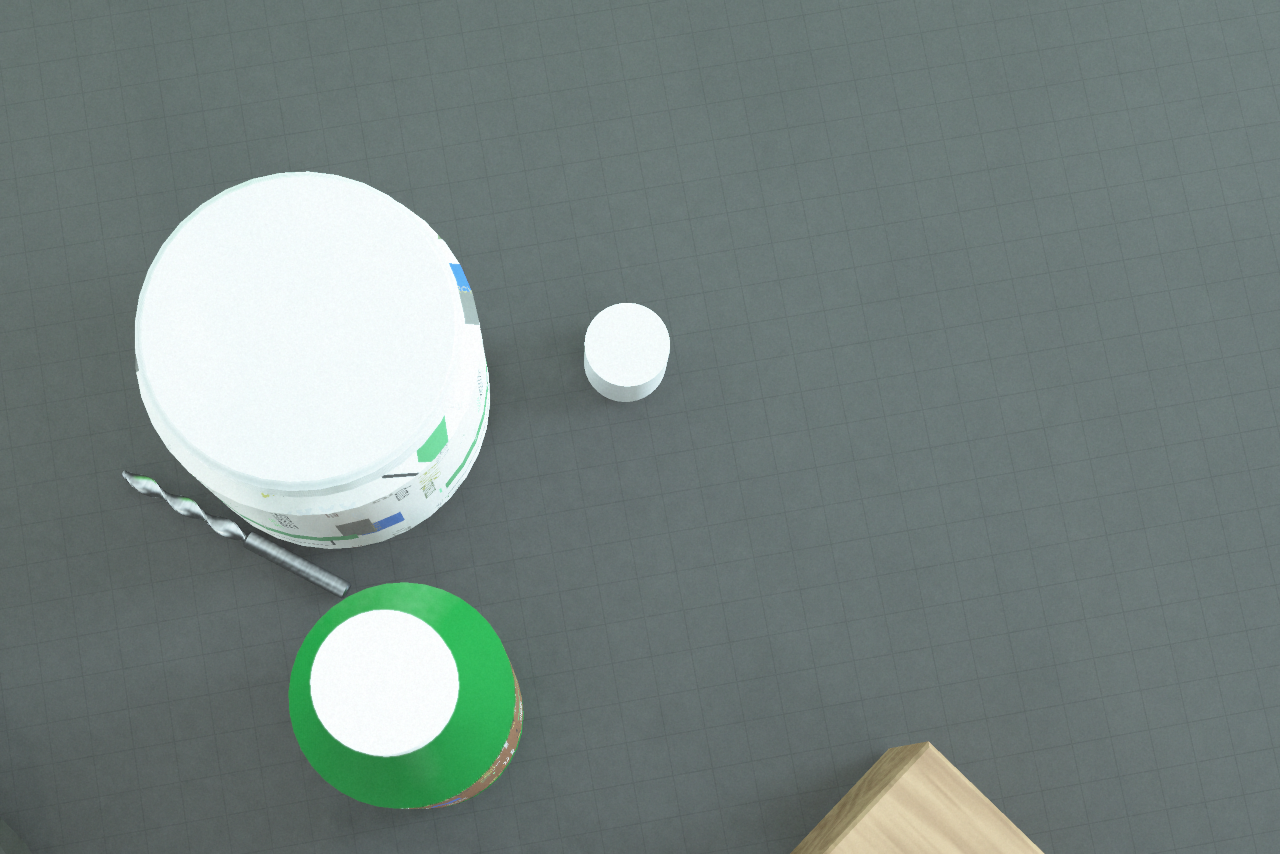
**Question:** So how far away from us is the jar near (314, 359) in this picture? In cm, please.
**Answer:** 52.1

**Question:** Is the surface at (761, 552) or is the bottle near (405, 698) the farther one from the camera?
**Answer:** surface at (761, 552)

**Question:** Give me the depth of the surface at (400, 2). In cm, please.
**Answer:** 64.0

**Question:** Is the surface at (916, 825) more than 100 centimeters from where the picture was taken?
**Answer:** No.

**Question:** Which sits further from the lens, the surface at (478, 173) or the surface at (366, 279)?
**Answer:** surface at (478, 173)

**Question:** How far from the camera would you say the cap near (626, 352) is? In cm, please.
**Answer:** 59.9

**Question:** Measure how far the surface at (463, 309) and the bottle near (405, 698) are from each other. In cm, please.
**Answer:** 13.3

